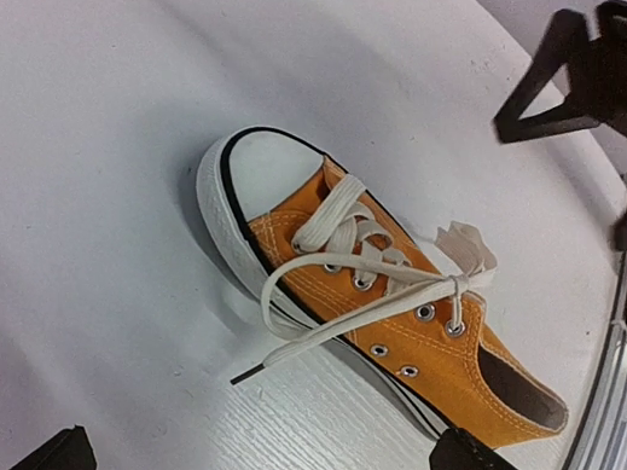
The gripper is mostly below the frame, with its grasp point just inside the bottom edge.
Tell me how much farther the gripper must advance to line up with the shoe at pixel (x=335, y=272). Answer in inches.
4.1 in

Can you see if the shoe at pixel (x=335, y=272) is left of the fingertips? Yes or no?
No

